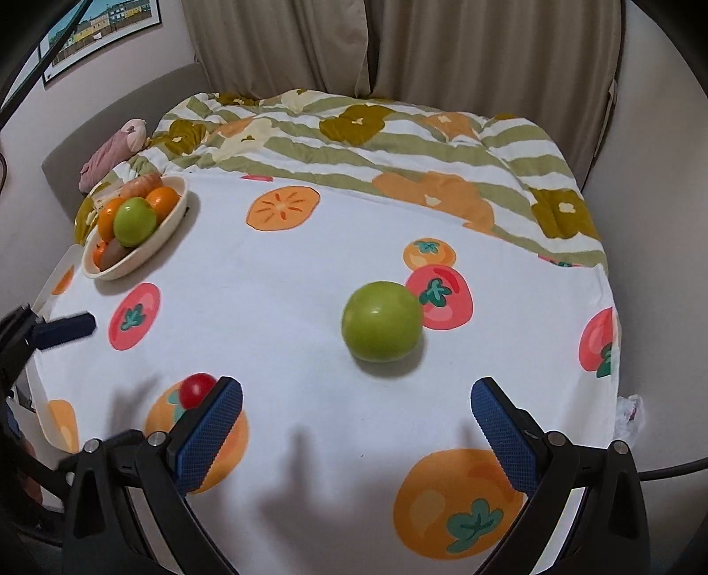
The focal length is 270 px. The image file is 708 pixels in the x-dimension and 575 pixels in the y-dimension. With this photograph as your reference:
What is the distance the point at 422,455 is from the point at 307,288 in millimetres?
156

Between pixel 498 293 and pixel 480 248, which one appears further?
pixel 480 248

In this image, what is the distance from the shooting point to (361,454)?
0.502 ft

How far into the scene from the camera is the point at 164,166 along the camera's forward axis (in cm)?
77.3

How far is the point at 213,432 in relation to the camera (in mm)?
80

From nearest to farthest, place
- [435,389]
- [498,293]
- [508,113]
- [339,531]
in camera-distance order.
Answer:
[339,531] < [435,389] < [498,293] < [508,113]

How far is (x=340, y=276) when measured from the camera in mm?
229

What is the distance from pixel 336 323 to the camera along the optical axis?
20.5 centimetres

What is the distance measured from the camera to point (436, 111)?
89.9 centimetres

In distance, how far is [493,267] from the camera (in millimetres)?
228

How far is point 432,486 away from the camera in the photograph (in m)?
0.138

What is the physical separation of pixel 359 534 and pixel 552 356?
0.194 metres

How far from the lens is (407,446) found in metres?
0.154

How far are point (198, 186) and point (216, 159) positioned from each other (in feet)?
1.951

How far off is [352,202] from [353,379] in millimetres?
192

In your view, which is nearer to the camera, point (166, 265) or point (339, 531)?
point (339, 531)

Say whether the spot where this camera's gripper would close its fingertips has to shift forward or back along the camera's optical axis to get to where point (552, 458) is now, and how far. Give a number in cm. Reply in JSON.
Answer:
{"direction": "back", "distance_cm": 7.6}

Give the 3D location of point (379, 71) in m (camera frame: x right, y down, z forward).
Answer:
(0.102, -0.965, 0.829)

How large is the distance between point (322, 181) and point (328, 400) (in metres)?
0.574

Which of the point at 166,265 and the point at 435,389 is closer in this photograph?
the point at 435,389

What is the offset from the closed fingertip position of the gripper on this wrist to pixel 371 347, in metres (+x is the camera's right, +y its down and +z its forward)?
(0.009, -0.010, 0.029)

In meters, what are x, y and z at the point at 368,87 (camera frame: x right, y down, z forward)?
(0.060, -0.910, 0.884)

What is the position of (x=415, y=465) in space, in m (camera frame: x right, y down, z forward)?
(0.039, 0.103, 0.147)

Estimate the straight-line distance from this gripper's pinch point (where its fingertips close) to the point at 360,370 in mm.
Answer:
56

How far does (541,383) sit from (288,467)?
19.2cm

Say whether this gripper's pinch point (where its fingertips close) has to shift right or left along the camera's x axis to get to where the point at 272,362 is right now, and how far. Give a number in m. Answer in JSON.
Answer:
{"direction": "left", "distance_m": 0.061}

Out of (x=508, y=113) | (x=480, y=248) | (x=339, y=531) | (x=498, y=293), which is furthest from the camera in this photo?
(x=508, y=113)
